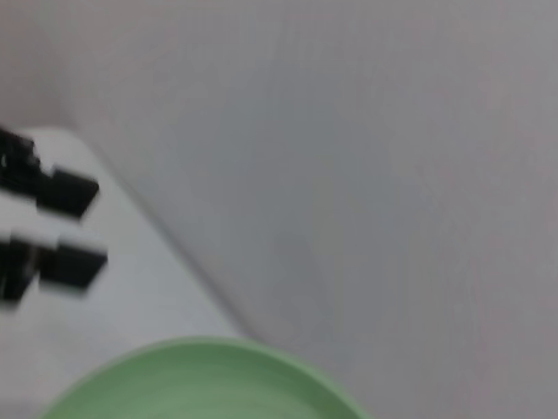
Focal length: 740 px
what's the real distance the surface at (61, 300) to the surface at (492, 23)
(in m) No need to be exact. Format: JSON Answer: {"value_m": 0.38}
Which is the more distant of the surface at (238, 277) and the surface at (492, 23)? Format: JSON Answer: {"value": "surface at (238, 277)"}
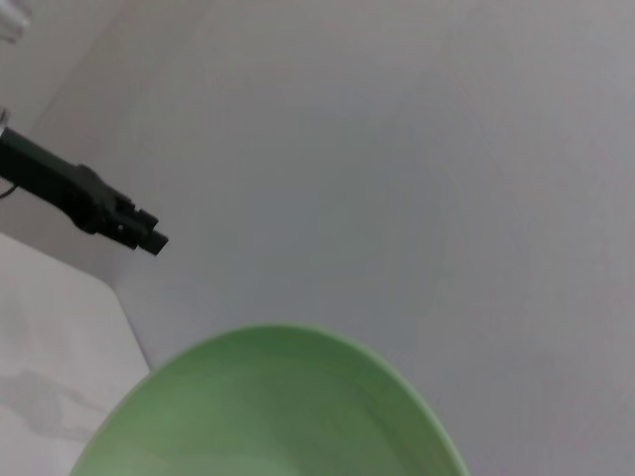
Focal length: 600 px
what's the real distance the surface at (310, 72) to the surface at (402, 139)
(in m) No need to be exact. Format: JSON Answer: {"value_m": 0.22}
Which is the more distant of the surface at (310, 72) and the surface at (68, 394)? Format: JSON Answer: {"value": "surface at (310, 72)"}
